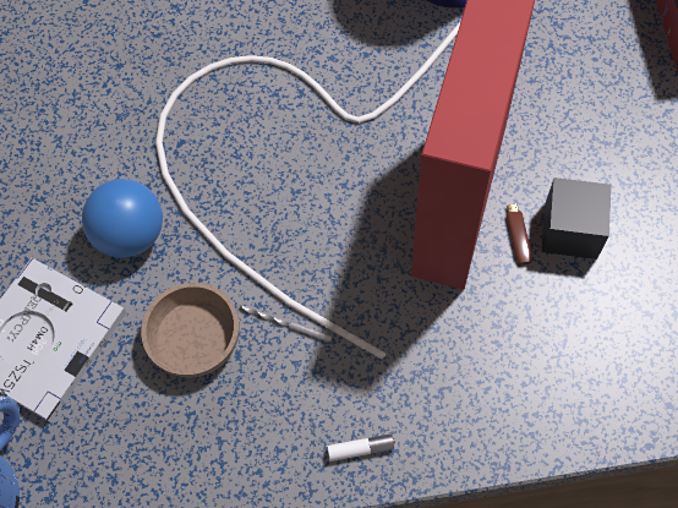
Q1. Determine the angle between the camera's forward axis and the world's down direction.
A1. 24°

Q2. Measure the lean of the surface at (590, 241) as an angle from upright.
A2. 0°

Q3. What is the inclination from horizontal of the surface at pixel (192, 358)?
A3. 0°

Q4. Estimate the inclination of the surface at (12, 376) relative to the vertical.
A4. 90°

